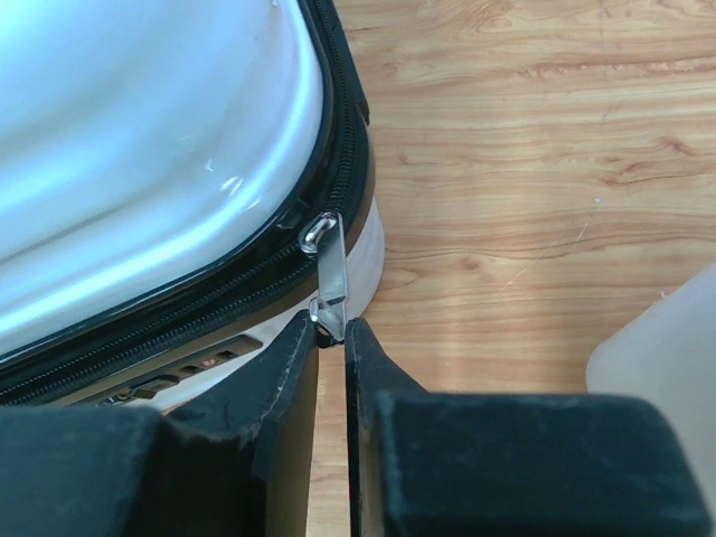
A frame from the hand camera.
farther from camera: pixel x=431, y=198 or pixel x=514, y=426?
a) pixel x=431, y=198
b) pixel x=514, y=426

a)

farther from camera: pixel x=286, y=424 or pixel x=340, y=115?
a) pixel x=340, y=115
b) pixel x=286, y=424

a)

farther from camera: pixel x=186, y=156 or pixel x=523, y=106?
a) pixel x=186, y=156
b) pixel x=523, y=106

b)

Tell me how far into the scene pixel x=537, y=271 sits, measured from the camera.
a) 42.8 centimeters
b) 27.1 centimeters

b)

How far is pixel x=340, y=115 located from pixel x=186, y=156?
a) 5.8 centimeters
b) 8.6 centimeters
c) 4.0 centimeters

a)

